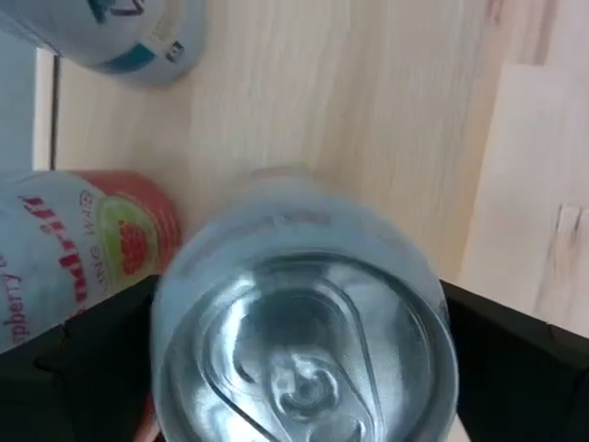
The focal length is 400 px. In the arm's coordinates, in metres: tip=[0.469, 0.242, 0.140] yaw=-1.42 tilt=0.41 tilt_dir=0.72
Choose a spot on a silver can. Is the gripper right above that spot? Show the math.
Silver can: at (302, 345)
Spot straight below the gripper: (292, 294)
Error right in the picture ≈ 0.008 m
Error up in the picture ≈ -0.003 m
Picture right, in the arm's axes = (cos(yaw), sin(yaw)) = (cos(-1.42), sin(-1.42)) = (0.150, -0.989)
Picture up, in the arm's axes = (-sin(yaw), cos(yaw)) = (0.989, 0.150)
Move = error right × picture right + error up × picture up = 0.008 × (0.150, -0.989) + (-0.003) × (0.989, 0.150) = (-0.002, -0.008) m
Goal = tip + move = (0.469, 0.242) + (-0.002, -0.008) = (0.467, 0.234) m
Distance to move = √((-0.002)² + (-0.008)²) = 0.008 m
Lined up (within 0.02 m)? 0.008 < 0.02, so yes
